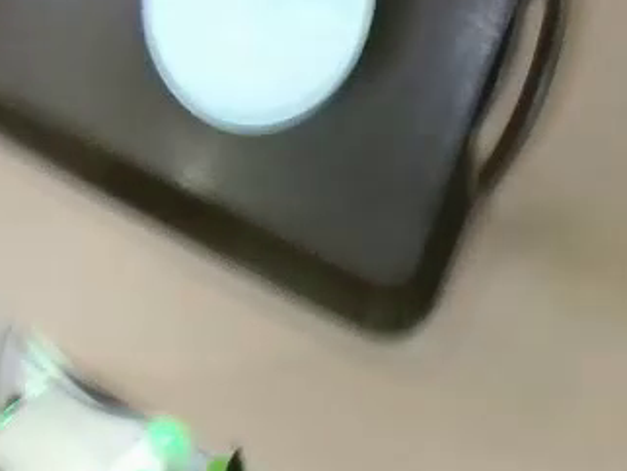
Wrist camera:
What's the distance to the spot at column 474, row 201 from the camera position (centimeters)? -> The camera is 31.7cm from the spot at column 474, row 201.
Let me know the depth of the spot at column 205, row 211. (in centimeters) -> Looks like 40.7cm.
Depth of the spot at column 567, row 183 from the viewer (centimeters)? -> Around 32.0cm.
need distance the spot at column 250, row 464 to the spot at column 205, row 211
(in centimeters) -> Around 17.7cm, point to point.
